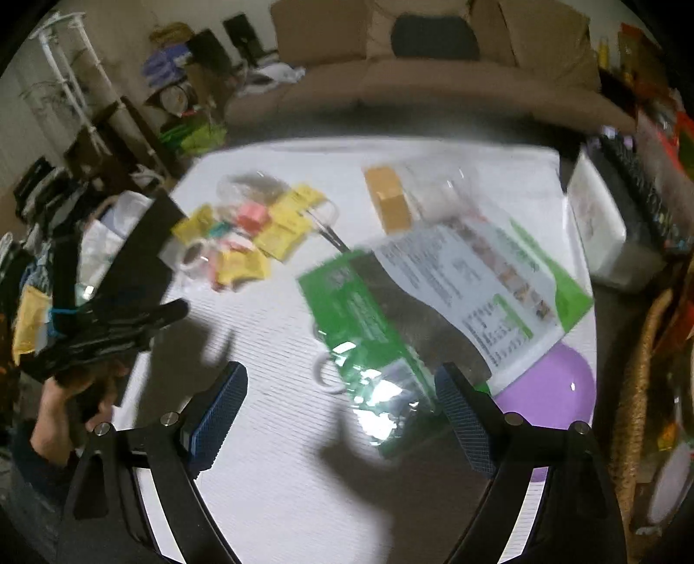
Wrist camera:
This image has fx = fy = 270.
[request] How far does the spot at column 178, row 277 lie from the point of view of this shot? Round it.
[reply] 0.38 m.
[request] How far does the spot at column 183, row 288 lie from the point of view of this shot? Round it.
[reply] 0.37 m.
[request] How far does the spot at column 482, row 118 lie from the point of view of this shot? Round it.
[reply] 0.68 m.
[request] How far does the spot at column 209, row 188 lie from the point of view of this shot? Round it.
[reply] 0.50 m.
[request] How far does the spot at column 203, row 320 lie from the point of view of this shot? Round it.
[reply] 0.33 m.
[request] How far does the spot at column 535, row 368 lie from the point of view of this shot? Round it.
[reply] 0.18 m.
